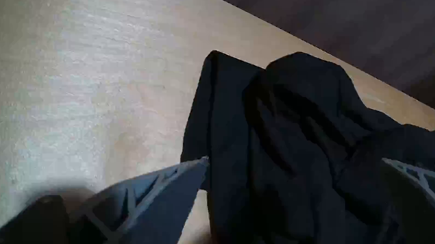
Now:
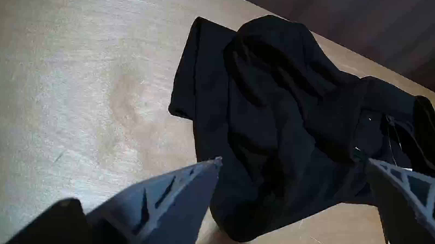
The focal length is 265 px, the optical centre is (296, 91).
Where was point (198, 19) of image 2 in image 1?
[213, 53]
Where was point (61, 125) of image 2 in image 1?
hidden
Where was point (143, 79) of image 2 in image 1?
[145, 139]
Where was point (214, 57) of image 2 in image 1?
[232, 104]
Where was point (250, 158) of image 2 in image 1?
[276, 240]
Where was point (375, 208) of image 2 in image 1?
out of view
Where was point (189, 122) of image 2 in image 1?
[203, 194]
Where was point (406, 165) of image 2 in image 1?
hidden
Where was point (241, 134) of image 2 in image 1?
[267, 212]
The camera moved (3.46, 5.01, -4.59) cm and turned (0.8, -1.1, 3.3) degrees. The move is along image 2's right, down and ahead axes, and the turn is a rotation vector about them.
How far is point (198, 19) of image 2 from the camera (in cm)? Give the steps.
Match in image 1: (213, 53)
Lens distortion: small
Without the rotation = (213, 53) rotated by (-0.8, 1.1, -3.3) degrees = (217, 62)
Shift in y = 62 - 19 = 43 px
Pixels from centre = 62 - 91 = -29 px
Depth = (focal length * move down - pixels from centre * move ahead) / shift = (265 * 5.01 - (-29) * (-4.59)) / 43 = (1327.65 - 133.11) / 43 = 1194.54 / 43 = 27.8 cm
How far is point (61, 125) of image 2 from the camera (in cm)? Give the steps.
Match in image 1: hidden, so can't triangulate
Depth by eye ≈ 15.9 cm
